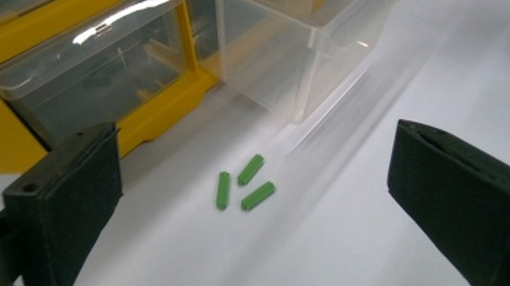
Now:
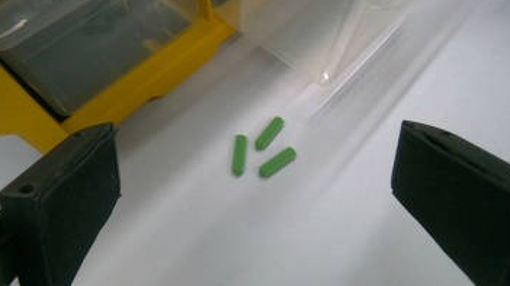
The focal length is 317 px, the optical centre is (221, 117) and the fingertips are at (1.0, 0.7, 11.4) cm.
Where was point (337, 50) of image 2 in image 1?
[303, 93]
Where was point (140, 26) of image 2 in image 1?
[134, 78]
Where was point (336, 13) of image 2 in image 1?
[299, 62]
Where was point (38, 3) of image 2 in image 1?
[47, 61]
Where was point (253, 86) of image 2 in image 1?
[236, 128]
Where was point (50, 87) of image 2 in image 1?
[53, 133]
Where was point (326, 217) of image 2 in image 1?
[305, 244]
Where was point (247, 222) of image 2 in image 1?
[231, 253]
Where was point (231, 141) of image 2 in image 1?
[215, 178]
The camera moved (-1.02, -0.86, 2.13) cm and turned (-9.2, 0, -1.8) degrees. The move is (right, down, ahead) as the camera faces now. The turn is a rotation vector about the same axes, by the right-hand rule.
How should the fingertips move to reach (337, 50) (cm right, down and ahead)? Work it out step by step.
Match in image 1: (303, 93)
Lens distortion: small
Corrected for the turn = (303, 93) rotated by (9.2, 0, 1.8) degrees = (307, 43)
Parallax in x = 307 − 337 = -30 px
Pixels from centre = 307 − 221 = 86 px
Depth = (focal length × move right − pixels from centre × move ahead) / parallax = (317 × (-1.02) − 86 × 2.13) / (-30) = (-323.34 − 183.18) / (-30) = -506.52 / (-30) = 16.9 cm
Right of the camera = (x − centre x) × depth / focal length = (337 − 221) × 16.9 / 317 = 6.2 cm
Down from the camera = (y − centre y) × depth / focal length = (50 − 117) × 16.9 / 317 = -3.6 cm
Offset = (right, down, depth) − fingertips = (6.2, -3.6, 16.9) − (1.0, 0.7, 11.4) = (5.2, -4.3, 5.5) cm
If I closed now, would that point be between the fingertips? no
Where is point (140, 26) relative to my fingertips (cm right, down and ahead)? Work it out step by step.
Match in image 1: (134, 78)
Lens distortion: small
Corrected for the turn = (134, 78) rotated by (9.2, 0, 1.8) degrees = (133, 22)
Parallax in x = 133 − 140 = -7 px, too small to triangulate
Estimated depth ≈ 19.0 cm
Right of the camera = (x − centre x) × depth / focal length = (140 − 221) × 19.0 / 317 = -4.9 cm
Down from the camera = (y − centre y) × depth / focal length = (26 − 117) × 19.0 / 317 = -5.5 cm
Offset = (right, down, depth) − fingertips = (-4.9, -5.5, 19.0) − (1.0, 0.7, 11.4) = (-5.9, -6.2, 7.6) cm
If I closed now, would that point be between the fingertips? no
